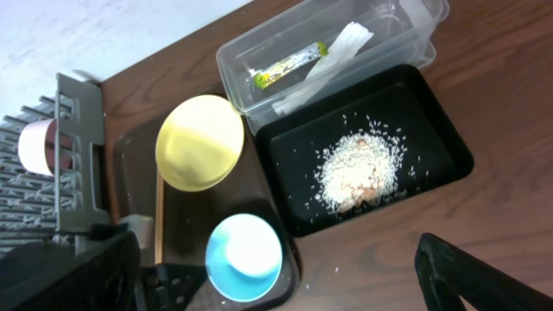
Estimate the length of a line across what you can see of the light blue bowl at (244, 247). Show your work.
True size ≈ 11.6 cm
Opposite edges: (206, 257), (282, 257)
Size in pixels = 282 - 206 = 76 px
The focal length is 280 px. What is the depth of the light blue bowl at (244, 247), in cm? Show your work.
Depth = focal length × true size / size in pixels = 280 × 11.6 / 76 = 42.7 cm
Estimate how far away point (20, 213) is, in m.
0.594
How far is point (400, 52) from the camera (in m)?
0.394
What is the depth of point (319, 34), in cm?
50.3
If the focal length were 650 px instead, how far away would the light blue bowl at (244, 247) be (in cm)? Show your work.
Depth = focal length × true size / size in pixels = 650 × 11.6 / 76 = 99.2 cm
